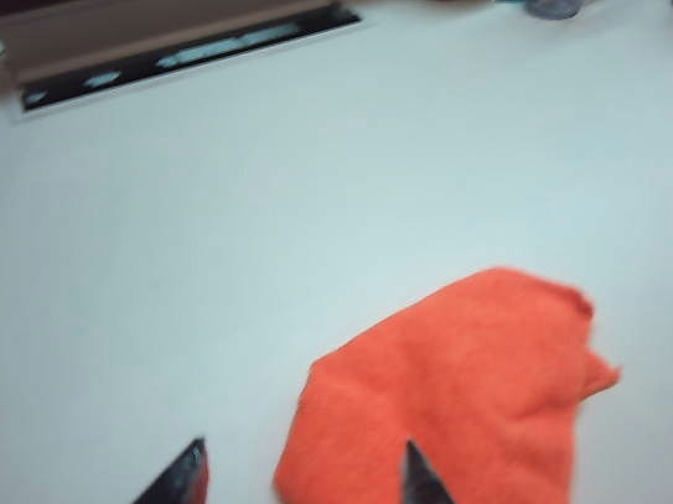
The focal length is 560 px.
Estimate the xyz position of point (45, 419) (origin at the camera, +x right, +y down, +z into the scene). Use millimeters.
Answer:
(-163, 94, 326)

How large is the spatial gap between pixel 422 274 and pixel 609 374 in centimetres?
12.8

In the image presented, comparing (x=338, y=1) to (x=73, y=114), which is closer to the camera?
(x=73, y=114)

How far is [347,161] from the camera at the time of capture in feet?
1.541

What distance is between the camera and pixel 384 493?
27.5 centimetres

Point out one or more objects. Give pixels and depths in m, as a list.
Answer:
- orange cloth (471, 409): 0.289 m

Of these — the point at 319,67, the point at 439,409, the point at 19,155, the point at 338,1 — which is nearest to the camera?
the point at 439,409

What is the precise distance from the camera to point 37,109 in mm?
541

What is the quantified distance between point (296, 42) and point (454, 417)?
46.1cm

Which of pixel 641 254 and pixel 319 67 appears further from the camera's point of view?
pixel 319 67

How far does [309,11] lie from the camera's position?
661 millimetres

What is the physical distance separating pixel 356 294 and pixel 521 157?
19.7 cm

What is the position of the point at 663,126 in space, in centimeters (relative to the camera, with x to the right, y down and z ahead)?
(28.6, -10.9, 48.2)

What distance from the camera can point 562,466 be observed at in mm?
281

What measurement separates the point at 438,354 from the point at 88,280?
0.242 metres

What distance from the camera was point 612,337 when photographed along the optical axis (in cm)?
34.1

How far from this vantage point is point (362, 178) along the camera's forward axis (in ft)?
1.489

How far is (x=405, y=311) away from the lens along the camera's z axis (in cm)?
34.4
